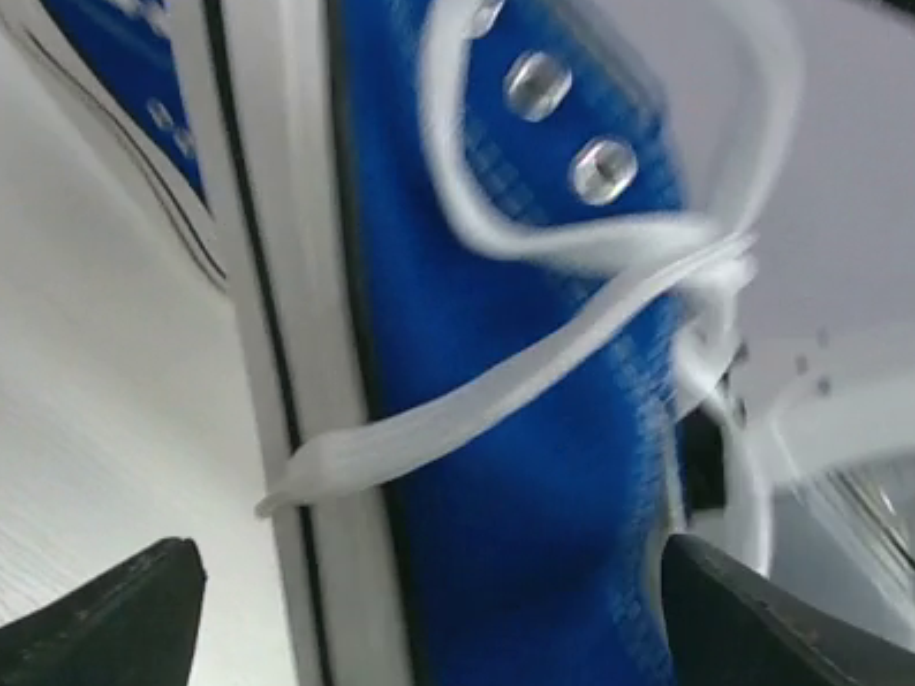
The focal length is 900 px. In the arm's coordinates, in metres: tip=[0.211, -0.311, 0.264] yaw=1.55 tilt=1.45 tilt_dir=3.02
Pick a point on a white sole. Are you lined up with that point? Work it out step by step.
White sole: at (125, 150)
Where the gripper would land if it went straight down: (427, 561)
Offset right in the picture ~ -0.016 m
Offset up in the picture ~ 0.302 m
Picture right, in the arm's axes = (cos(yaw), sin(yaw)) = (cos(1.55), sin(1.55)) = (0.021, 1.000)
Picture up, in the arm's axes = (-sin(yaw), cos(yaw)) = (-1.000, 0.021)
Move = offset right * picture right + offset up * picture up = -0.016 * (0.021, 1.000) + 0.302 * (-1.000, 0.021) = (-0.302, -0.010) m
Target = tip + move = (0.211, -0.311) + (-0.302, -0.010) = (-0.091, -0.321) m
Length of the move = sqrt((-0.302)**2 + (-0.010)**2) = 0.302 m
Lined up (within 0.02 m)? 0.302 >= 0.02, so no
